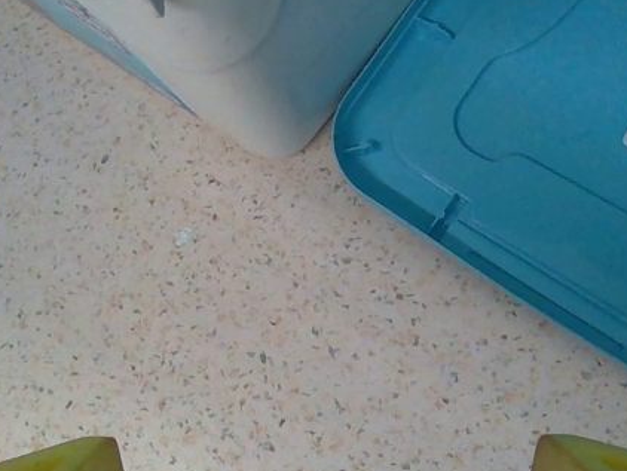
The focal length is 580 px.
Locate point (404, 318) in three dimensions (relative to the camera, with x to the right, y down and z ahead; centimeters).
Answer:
(4.0, 3.7, 25.5)

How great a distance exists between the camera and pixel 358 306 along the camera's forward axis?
26.0 centimetres

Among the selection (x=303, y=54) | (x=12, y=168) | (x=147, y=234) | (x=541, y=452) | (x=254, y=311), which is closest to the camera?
(x=541, y=452)

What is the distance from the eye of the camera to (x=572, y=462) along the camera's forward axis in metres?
0.08

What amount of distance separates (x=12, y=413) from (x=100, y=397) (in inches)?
1.81

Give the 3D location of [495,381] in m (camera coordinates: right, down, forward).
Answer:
(0.076, 0.061, 0.241)

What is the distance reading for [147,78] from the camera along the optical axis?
26.9 cm

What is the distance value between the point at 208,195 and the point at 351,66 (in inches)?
3.65

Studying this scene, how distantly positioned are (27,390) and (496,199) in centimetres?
23.8

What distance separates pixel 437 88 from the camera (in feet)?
0.91

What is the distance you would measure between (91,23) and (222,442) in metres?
0.18

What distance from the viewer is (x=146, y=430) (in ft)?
0.86

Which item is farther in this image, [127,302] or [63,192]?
[63,192]

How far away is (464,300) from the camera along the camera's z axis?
253 millimetres

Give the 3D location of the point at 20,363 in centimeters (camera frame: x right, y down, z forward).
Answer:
(-14.4, 6.3, 28.3)

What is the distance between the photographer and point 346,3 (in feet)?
0.72

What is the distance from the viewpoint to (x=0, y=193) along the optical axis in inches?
12.29

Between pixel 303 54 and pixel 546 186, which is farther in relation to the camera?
pixel 546 186

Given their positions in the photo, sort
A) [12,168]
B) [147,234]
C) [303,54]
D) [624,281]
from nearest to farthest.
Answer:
1. [303,54]
2. [624,281]
3. [147,234]
4. [12,168]

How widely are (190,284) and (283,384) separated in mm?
65

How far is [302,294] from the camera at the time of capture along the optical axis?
0.27 m

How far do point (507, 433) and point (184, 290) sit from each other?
0.16 meters

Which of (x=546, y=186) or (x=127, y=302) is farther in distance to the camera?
(x=127, y=302)
